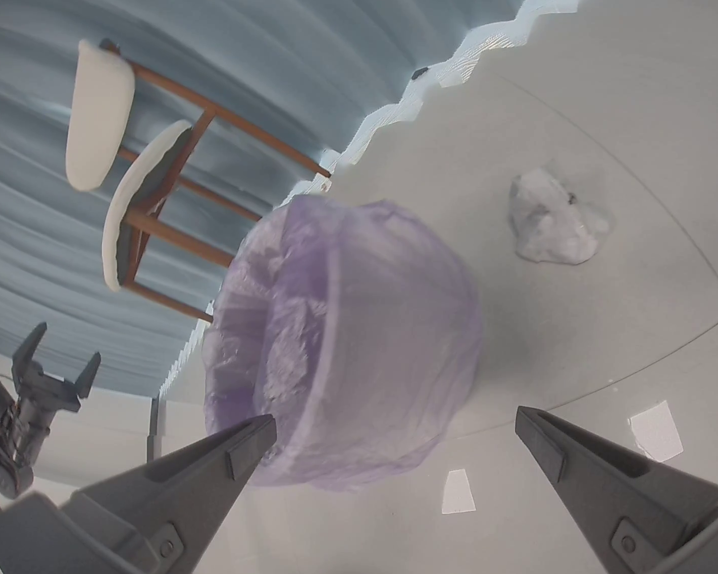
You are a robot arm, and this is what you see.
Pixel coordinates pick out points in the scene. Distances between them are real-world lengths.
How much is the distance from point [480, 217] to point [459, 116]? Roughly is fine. 272 mm
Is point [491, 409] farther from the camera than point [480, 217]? no
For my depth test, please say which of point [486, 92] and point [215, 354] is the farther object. point [486, 92]
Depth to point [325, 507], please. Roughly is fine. 393 mm
